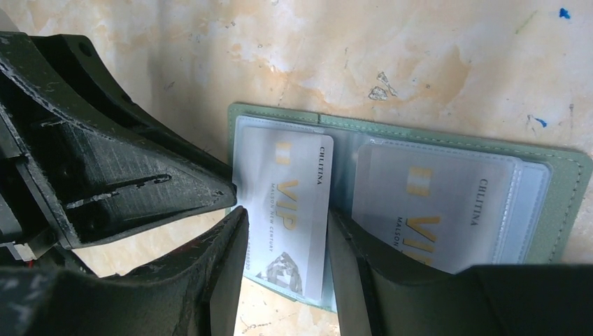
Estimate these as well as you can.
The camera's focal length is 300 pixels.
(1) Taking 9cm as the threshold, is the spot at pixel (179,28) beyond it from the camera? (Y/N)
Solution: Y
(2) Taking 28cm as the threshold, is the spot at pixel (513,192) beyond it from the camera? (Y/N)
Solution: N
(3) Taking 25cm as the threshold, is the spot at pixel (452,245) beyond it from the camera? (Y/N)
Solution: N
